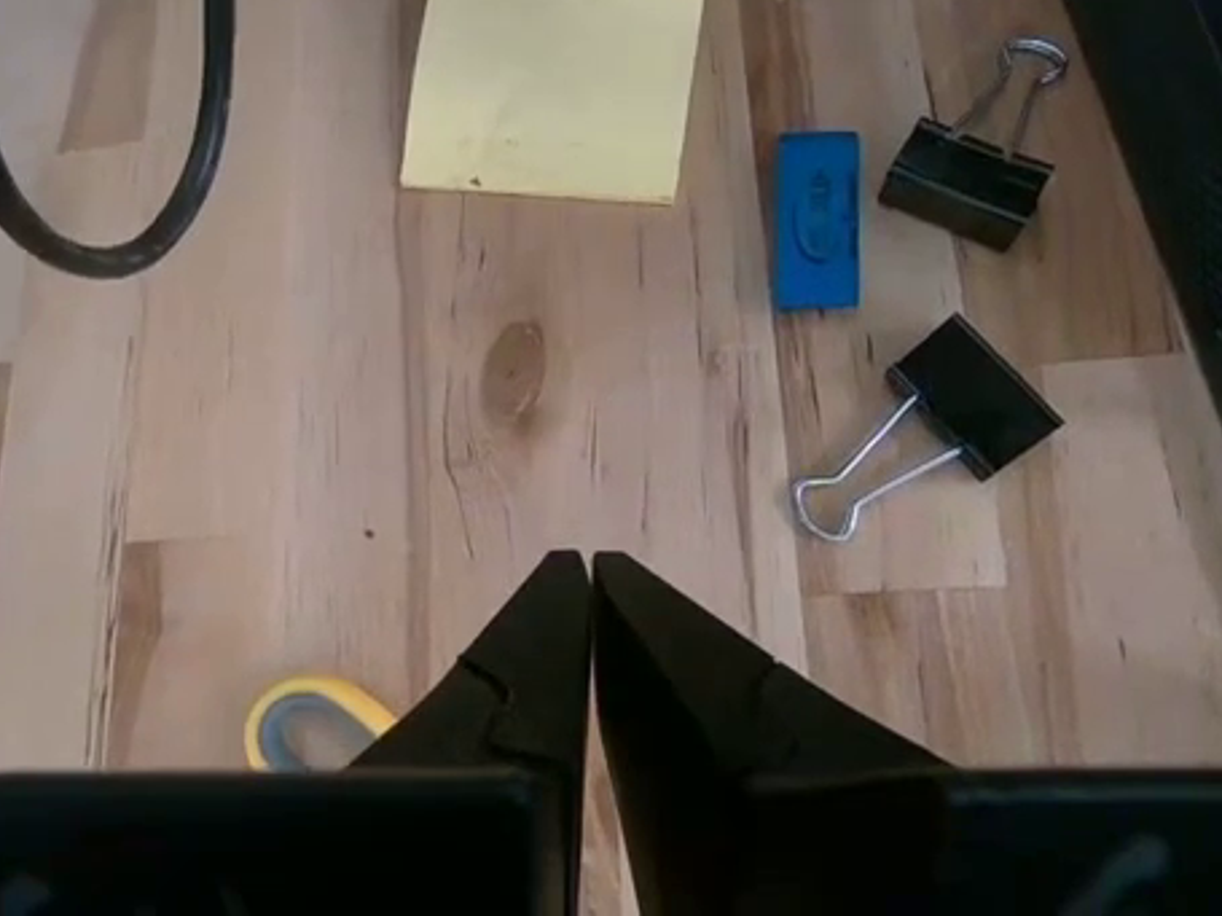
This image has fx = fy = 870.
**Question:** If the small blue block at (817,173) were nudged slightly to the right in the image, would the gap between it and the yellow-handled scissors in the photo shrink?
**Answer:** no

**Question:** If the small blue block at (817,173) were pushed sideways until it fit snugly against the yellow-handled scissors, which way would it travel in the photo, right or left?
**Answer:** left

